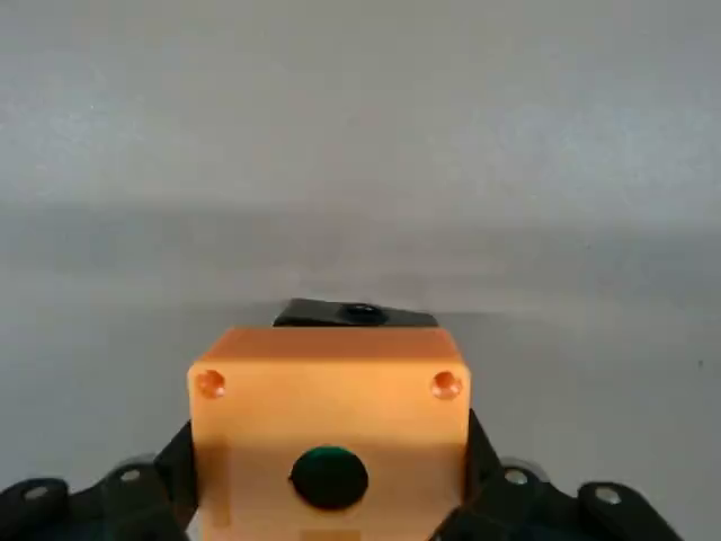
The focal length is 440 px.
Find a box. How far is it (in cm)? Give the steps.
Position in the image: (330, 451)
Opposite edges: (193, 433), (466, 433)
Size in pixels = 466 - 193 = 273 px
Real size ≈ 7.4 cm
Depth = focal length * real size / size in pixels = 440 * 7.4 / 273 = 11.9 cm
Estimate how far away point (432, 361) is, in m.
0.117
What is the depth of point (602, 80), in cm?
18.4
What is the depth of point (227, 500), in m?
0.120
